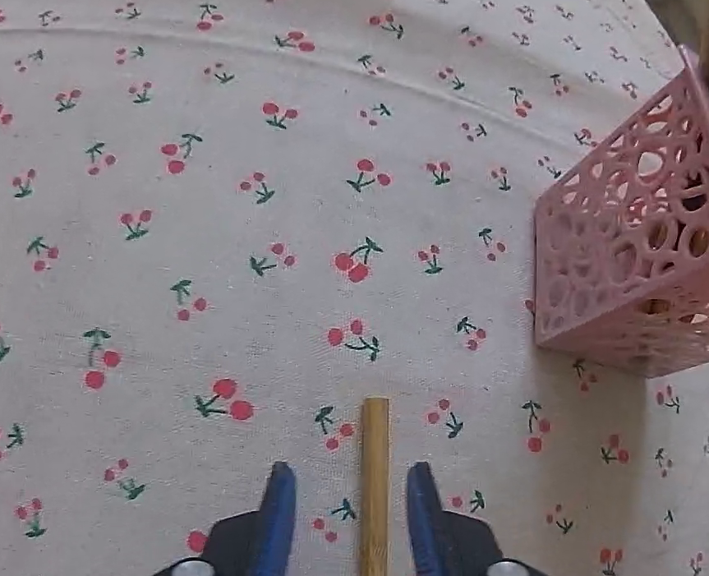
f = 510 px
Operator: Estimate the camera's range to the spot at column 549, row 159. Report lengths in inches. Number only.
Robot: 8.8
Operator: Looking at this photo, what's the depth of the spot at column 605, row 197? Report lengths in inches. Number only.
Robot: 6.3
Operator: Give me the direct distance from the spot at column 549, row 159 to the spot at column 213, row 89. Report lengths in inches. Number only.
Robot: 6.0
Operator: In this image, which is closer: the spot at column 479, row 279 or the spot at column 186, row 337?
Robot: spot at column 186, row 337
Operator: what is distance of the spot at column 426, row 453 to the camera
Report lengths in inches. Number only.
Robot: 6.2
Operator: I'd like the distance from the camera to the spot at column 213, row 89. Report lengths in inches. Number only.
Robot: 7.3
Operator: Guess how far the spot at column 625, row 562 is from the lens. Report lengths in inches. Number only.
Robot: 6.4
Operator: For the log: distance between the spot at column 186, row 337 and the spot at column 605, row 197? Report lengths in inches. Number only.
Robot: 5.8
